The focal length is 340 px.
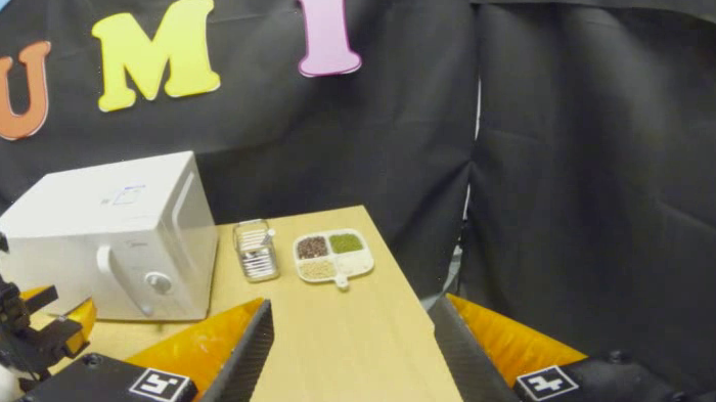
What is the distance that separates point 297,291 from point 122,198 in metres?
0.38

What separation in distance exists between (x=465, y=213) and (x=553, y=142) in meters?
0.51

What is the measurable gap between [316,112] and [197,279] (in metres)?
0.57

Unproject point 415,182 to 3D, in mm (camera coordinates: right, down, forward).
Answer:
(184, -64, 1021)

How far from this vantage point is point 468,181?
1.07m

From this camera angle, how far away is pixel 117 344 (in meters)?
0.42

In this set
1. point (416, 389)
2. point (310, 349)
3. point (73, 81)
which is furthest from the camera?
point (73, 81)

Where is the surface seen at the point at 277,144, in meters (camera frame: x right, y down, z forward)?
(-0.221, -0.174, 0.865)

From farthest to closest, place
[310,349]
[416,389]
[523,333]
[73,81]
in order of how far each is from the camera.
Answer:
[73,81] > [310,349] > [416,389] > [523,333]

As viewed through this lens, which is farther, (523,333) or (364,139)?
(364,139)

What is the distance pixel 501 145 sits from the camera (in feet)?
2.88

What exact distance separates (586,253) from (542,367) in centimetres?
77.4

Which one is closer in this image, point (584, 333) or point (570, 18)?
point (570, 18)

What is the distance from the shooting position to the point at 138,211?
1.387 feet

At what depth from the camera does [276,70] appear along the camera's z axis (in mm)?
765

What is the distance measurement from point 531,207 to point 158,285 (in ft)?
2.96

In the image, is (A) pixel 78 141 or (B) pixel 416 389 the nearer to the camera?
(B) pixel 416 389

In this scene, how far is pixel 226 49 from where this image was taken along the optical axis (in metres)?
0.71

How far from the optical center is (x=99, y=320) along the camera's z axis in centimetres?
46.2

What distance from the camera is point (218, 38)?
68.9 centimetres

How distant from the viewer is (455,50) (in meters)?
0.82

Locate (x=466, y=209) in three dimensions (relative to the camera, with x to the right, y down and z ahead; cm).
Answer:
(39.7, 3.8, 114.0)

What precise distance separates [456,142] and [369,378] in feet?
2.65
